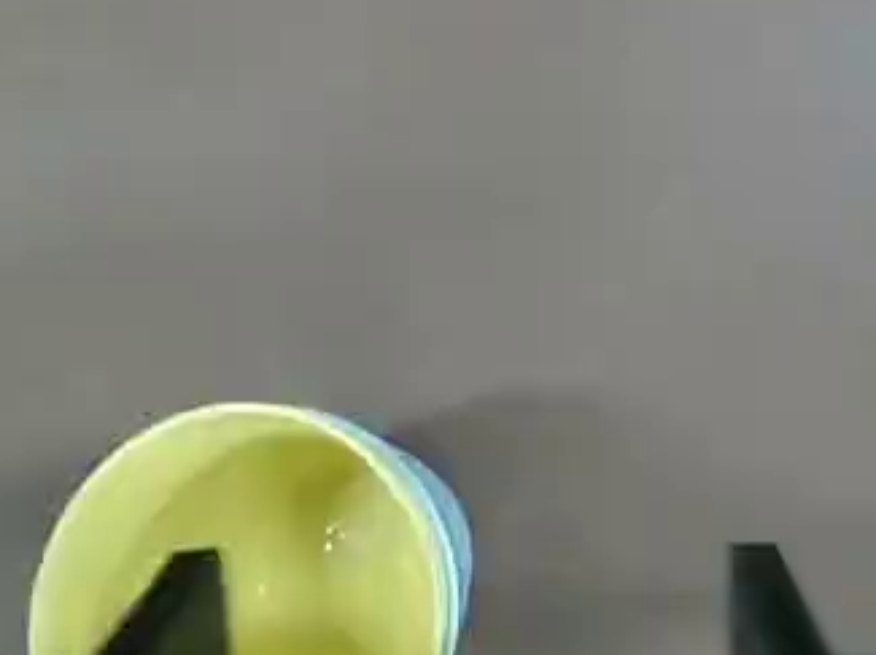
In the pointing direction, the distance still to close between the jaws and the yellow IKEA cup at x=343, y=545 is 0.095 m.
Lining my fingers up with the yellow IKEA cup at x=343, y=545 takes a sideways move of 0.041 m left.
